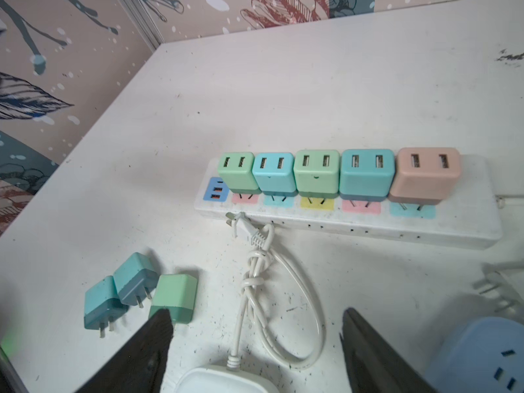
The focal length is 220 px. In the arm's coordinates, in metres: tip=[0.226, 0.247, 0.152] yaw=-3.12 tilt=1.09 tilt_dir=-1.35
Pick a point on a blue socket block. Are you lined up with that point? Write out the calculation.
Blue socket block: pixel (500, 354)
Going straight down, the gripper lands at: (306, 335)
Offset right in the picture ≈ 0.127 m
Offset up in the picture ≈ -0.014 m
Picture right, in the arm's axes = (cos(yaw), sin(yaw)) = (cos(-3.12), sin(-3.12)) = (-1.000, -0.022)
Picture up, in the arm's axes = (-sin(yaw), cos(yaw)) = (0.022, -1.000)
Move = offset right × picture right + offset up × picture up = 0.127 × (-1.000, -0.022) + (-0.014) × (0.022, -1.000) = (-0.127, 0.011) m
Goal = tip + move = (0.226, 0.247) + (-0.127, 0.011) = (0.099, 0.258) m
Distance to move = √((-0.127)² + 0.011²) = 0.127 m
Lined up (within 0.02 m)? 0.127 ≥ 0.02, so no
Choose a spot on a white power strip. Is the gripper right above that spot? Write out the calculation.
White power strip: pixel (474, 218)
Going straight down, the gripper lands at: (306, 335)
Offset right in the picture ≈ 0.151 m
Offset up in the picture ≈ 0.073 m
Picture right, in the arm's axes = (cos(yaw), sin(yaw)) = (cos(-3.12), sin(-3.12)) = (-1.000, -0.022)
Picture up, in the arm's axes = (-sin(yaw), cos(yaw)) = (0.022, -1.000)
Move = offset right × picture right + offset up × picture up = 0.151 × (-1.000, -0.022) + 0.073 × (0.022, -1.000) = (-0.149, -0.076) m
Goal = tip + move = (0.226, 0.247) + (-0.149, -0.076) = (0.077, 0.171) m
Distance to move = √((-0.149)² + (-0.076)²) = 0.167 m
Lined up (within 0.02 m)? 0.167 ≥ 0.02, so no
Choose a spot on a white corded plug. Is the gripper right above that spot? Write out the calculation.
White corded plug: pixel (242, 224)
Going straight down, the gripper lands at: (306, 335)
Offset right in the picture ≈ -0.053 m
Offset up in the picture ≈ 0.098 m
Picture right, in the arm's axes = (cos(yaw), sin(yaw)) = (cos(-3.12), sin(-3.12)) = (-1.000, -0.022)
Picture up, in the arm's axes = (-sin(yaw), cos(yaw)) = (0.022, -1.000)
Move = offset right × picture right + offset up × picture up = -0.053 × (-1.000, -0.022) + 0.098 × (0.022, -1.000) = (0.055, -0.097) m
Goal = tip + move = (0.226, 0.247) + (0.055, -0.097) = (0.281, 0.150) m
Distance to move = √(0.055² + (-0.097)²) = 0.112 m
Lined up (within 0.02 m)? 0.112 ≥ 0.02, so no
